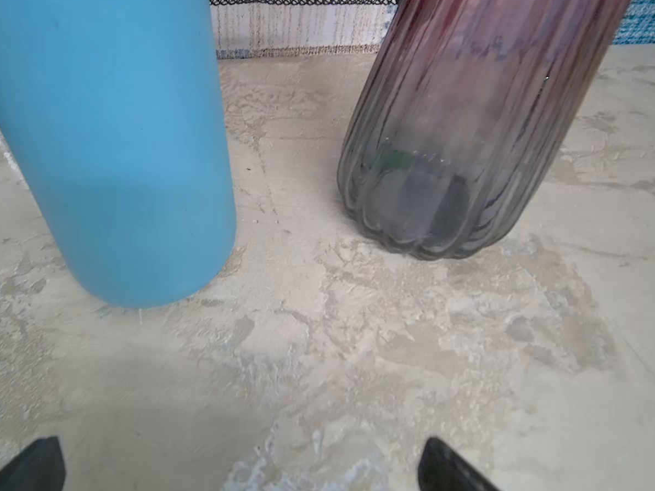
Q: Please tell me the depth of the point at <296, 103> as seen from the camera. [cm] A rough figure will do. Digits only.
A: 32
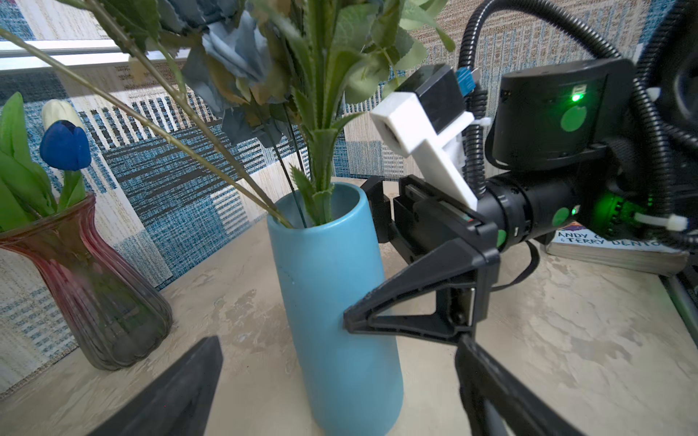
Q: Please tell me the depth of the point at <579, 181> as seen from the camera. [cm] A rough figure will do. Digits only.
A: 19
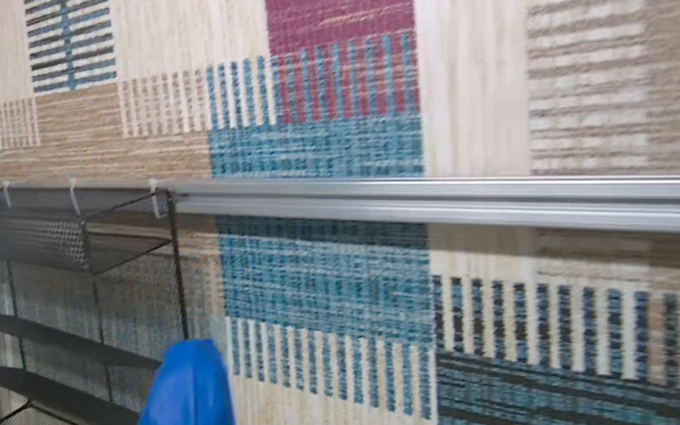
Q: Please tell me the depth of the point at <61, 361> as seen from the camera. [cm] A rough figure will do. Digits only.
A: 73
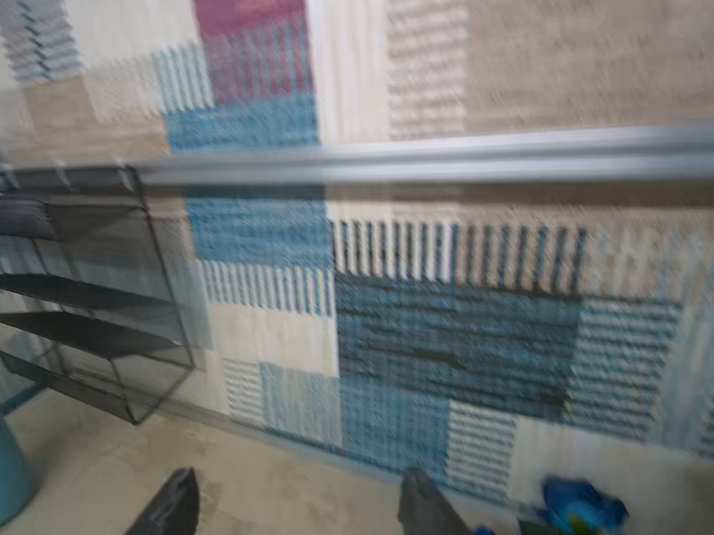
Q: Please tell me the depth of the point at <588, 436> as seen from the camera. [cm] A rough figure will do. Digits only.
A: 43
